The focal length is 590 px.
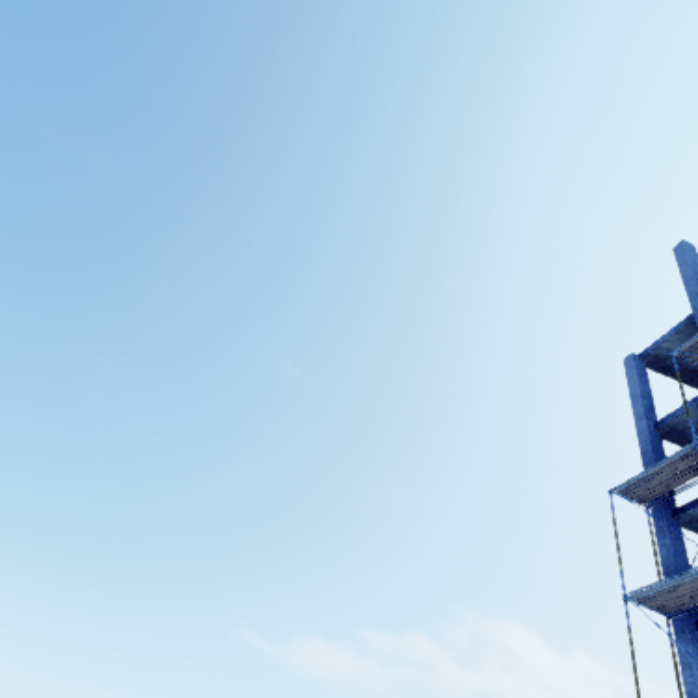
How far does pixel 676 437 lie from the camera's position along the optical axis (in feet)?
89.7

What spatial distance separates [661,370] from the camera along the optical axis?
30.2 m

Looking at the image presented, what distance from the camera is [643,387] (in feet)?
94.4

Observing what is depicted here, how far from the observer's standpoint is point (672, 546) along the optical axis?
2375cm

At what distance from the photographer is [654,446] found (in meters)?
26.7

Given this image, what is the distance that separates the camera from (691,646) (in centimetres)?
2150

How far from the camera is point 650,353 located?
29563 millimetres
